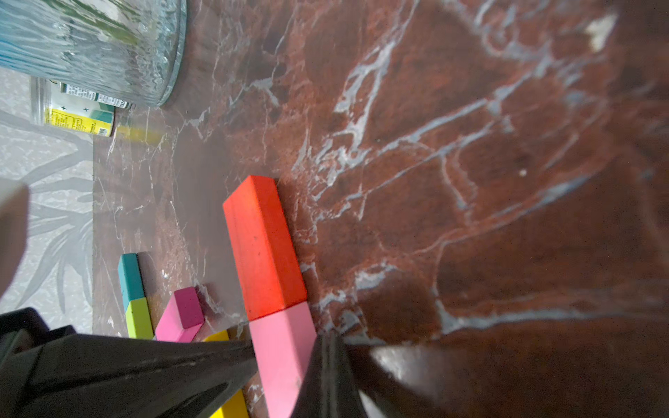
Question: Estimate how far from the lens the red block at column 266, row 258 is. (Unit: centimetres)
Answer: The camera sees the red block at column 266, row 258 at a depth of 10.4 cm.

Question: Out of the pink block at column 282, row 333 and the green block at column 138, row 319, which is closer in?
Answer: Of the two, the pink block at column 282, row 333 and the green block at column 138, row 319, the one nearest the camera is the pink block.

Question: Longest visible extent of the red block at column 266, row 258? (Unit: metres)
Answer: The estimate for the length of the red block at column 266, row 258 is 0.058 m.

